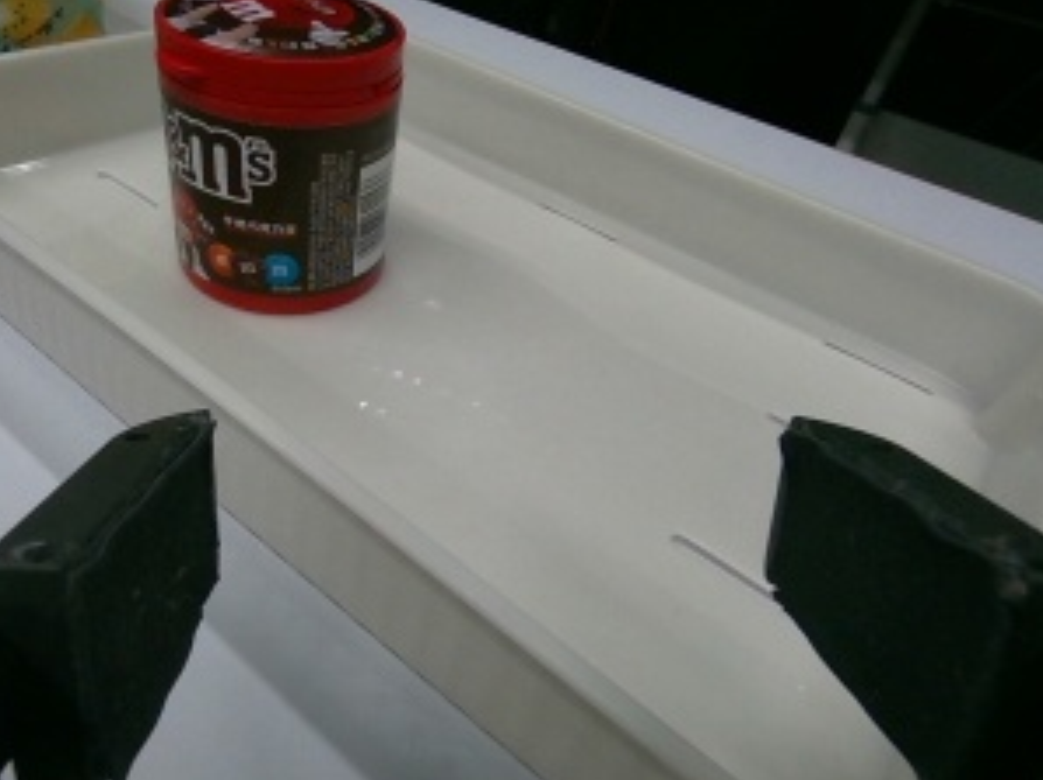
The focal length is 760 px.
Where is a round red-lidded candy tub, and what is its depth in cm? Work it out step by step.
Location: (281, 145)
Opposite edges: (169, 148), (393, 148)
Apparent size = 393 - 169 = 224 px
Real size ≈ 6.0 cm
Depth = focal length × real size / apparent size = 760 × 6.0 / 224 = 20.4 cm
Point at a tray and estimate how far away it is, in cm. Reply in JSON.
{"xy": [883, 330], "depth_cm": 24.8}
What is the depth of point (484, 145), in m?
0.321
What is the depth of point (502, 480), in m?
0.189
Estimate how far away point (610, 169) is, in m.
0.287
